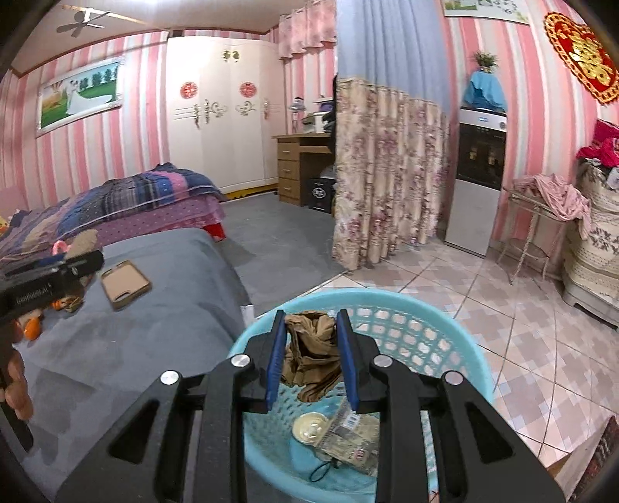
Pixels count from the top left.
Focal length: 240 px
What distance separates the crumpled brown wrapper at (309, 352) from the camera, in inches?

4.3 inches

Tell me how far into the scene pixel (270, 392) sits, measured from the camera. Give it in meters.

0.065 meters

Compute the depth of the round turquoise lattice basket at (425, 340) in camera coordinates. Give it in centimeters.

25.5 centimeters

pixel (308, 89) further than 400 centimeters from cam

No

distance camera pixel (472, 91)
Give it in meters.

1.072 meters

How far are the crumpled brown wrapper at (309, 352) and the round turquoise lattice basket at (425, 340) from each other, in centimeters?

21.2 centimeters

